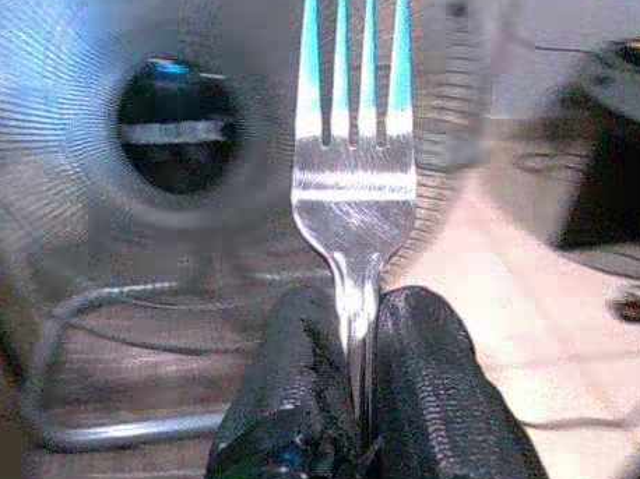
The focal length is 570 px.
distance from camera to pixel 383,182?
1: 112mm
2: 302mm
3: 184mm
1

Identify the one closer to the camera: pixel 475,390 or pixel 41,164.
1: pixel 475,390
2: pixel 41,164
1

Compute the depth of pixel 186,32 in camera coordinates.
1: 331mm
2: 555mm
1

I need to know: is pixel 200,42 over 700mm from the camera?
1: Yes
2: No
2

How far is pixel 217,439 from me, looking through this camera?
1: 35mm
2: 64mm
2

